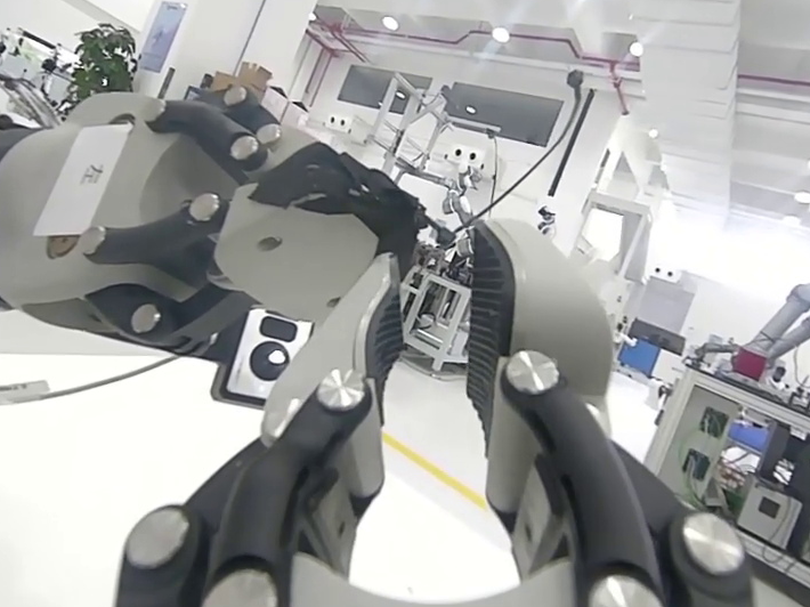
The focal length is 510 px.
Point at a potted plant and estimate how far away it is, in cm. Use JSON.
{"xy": [106, 49], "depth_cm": 530.3}
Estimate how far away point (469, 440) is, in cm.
308.3
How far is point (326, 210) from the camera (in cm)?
12.7
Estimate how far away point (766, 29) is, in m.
6.476
